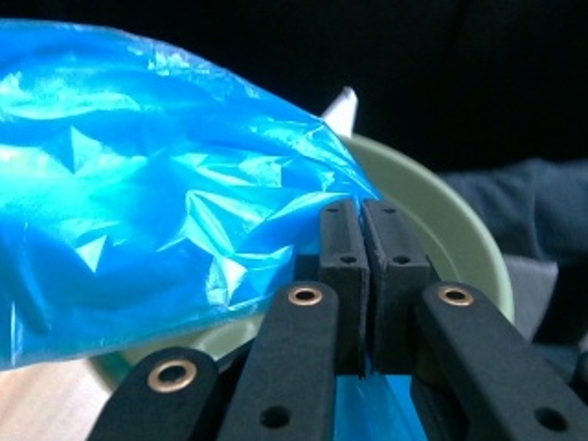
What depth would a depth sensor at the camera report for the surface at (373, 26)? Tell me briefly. Depth: 910mm.
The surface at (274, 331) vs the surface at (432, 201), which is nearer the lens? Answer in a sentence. That's the surface at (274, 331).
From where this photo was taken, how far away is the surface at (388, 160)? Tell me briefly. 274mm.
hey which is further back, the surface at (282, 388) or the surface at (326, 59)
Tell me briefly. Farther: the surface at (326, 59)
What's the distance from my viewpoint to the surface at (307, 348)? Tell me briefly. Somewhere near 60mm.
